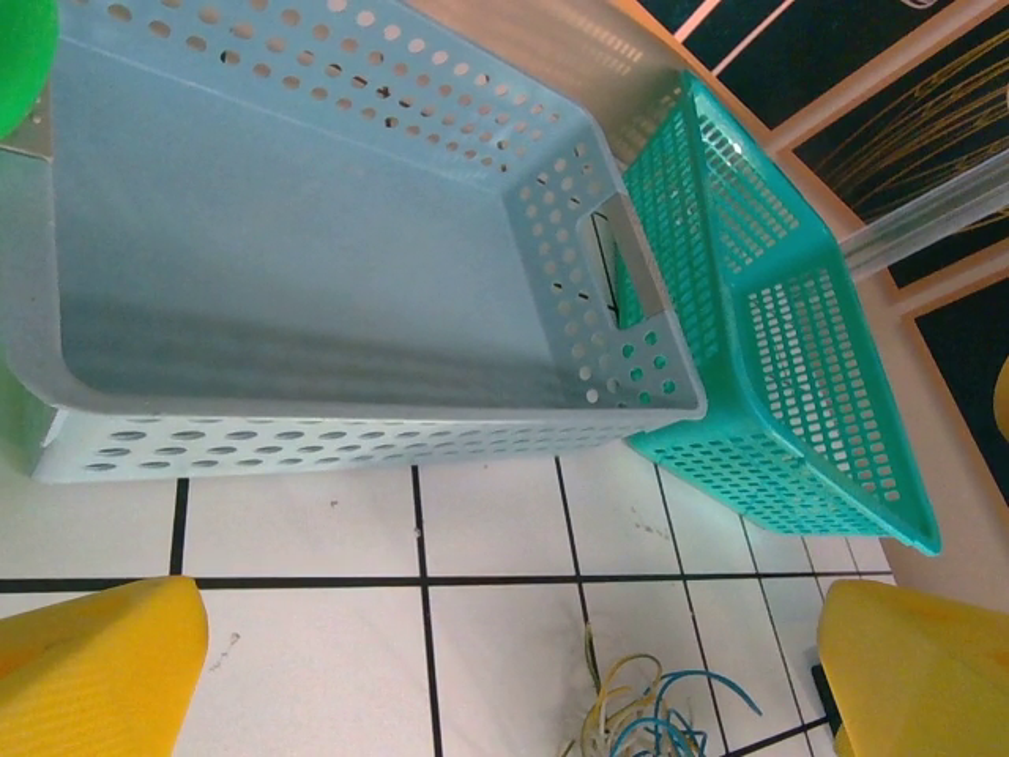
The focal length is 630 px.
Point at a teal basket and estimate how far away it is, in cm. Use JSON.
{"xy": [800, 448], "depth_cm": 33.1}
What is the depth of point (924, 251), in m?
0.747
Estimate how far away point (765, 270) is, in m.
0.641
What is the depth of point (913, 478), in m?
0.462
